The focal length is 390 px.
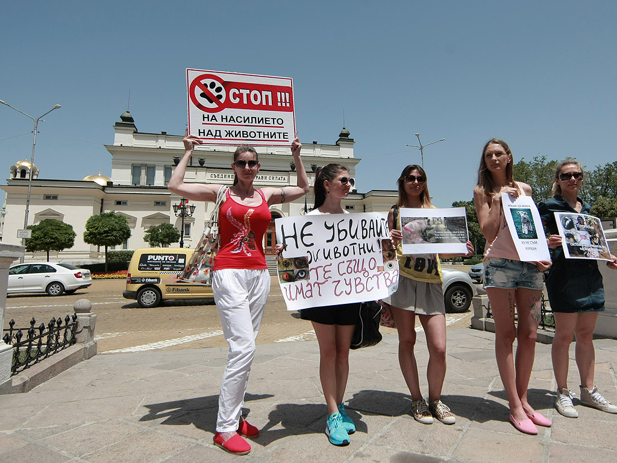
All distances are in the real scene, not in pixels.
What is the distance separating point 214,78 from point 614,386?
15.9ft

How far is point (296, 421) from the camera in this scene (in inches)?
117

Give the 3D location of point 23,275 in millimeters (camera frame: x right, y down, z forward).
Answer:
(-12688, 1947, 17172)

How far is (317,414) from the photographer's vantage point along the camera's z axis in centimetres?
312

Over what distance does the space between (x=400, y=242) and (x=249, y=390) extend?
216 cm

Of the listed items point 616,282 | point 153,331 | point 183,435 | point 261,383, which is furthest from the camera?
point 153,331

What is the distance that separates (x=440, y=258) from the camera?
3307mm

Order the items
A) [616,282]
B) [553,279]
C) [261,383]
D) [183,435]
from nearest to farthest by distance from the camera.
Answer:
[183,435] → [553,279] → [261,383] → [616,282]

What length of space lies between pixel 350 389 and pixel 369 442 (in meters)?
1.19

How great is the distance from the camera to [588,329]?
3.24m

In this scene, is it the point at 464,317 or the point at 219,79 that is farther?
the point at 464,317

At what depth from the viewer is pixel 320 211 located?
308 centimetres

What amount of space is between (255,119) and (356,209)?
46698 millimetres

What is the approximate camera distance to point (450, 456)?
2.38 meters

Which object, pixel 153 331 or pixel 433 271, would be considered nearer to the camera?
pixel 433 271

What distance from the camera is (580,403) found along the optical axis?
10.7ft

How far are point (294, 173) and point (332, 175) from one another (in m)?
37.4

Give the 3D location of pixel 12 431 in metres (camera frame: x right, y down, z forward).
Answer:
(-2.18, 1.48, 2.85)

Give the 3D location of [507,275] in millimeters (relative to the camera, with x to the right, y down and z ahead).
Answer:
(1526, 339, 2953)

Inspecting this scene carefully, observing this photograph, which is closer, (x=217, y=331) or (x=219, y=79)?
(x=219, y=79)

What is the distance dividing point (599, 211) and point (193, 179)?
42.9m

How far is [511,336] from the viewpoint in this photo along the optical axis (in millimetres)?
2973

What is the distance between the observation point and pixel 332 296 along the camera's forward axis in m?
2.81
